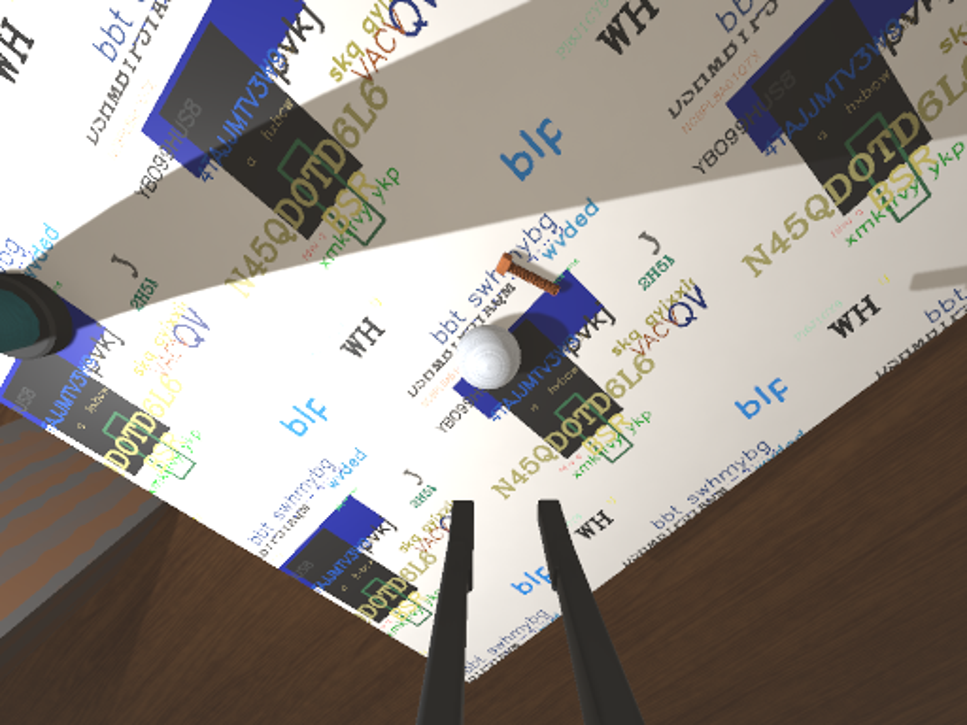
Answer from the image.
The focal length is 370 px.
Would you say the bolt at column 525, row 274 is less than 0.2 meters from the gripper's fingertips? Answer: No.
Would you say the ball at column 488, row 355 is less than 0.42 meters from the gripper's fingertips? Answer: Yes.
Would you say pixel column 339, row 167 is less than 0.2 meters from the gripper's fingertips? Answer: No.
Would you say pixel column 274, row 263 is less than 0.27 meters from the gripper's fingertips? Answer: No.
Would you say pixel column 278, row 95 is less than 0.53 meters from the gripper's fingertips? Answer: Yes.
